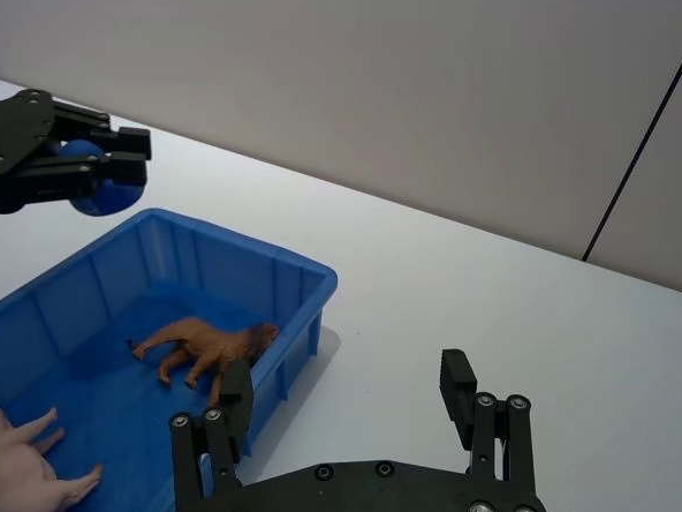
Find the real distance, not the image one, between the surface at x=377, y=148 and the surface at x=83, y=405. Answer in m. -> 0.394
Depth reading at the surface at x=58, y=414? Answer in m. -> 0.294
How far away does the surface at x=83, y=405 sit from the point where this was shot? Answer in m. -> 0.301
